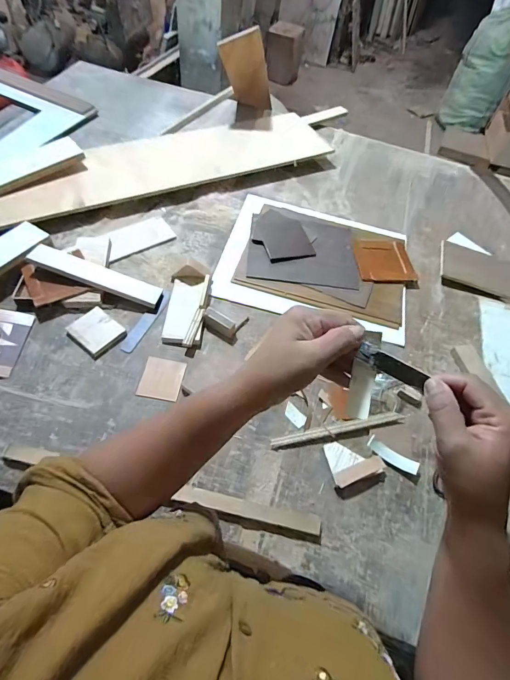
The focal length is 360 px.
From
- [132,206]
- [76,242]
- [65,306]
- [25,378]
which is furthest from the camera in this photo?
[132,206]

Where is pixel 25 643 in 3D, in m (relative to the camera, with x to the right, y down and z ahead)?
(-0.115, 0.152, 0.182)

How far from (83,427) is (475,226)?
1003 mm

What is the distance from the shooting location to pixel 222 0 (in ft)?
4.506

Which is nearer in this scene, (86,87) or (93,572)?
(93,572)

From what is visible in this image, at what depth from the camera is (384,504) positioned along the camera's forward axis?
0.541 meters

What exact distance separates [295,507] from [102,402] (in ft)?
1.116

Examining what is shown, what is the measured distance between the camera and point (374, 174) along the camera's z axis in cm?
101.3

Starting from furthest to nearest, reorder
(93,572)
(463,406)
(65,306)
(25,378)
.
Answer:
(65,306) > (25,378) > (463,406) > (93,572)

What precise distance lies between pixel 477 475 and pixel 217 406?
204 millimetres

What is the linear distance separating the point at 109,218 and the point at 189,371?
16.60 inches

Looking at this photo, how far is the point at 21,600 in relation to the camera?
0.192 m

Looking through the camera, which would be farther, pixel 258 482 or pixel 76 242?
pixel 76 242

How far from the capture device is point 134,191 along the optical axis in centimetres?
83.3

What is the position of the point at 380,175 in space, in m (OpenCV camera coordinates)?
(0.350, -0.457, 1.012)

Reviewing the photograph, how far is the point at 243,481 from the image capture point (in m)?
0.538

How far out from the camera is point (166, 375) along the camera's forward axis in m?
0.618

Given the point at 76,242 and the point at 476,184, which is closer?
the point at 76,242

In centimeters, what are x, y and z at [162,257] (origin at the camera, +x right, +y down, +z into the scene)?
(-19.3, -17.1, 76.0)

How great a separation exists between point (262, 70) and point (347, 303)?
763mm

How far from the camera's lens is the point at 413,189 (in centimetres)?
99.5

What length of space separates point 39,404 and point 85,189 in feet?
1.619

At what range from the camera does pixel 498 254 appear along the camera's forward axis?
0.876 meters
